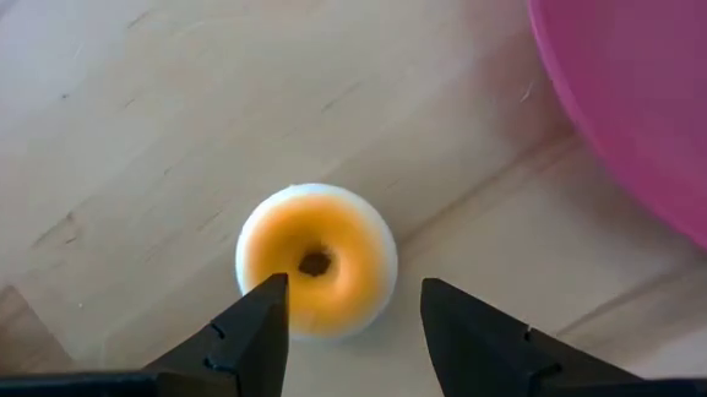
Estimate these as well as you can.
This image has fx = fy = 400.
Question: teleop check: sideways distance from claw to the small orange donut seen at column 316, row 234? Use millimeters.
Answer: My estimate is 13mm to the left.

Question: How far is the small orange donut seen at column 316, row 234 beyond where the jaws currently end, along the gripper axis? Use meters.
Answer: Looks like 0.021m.

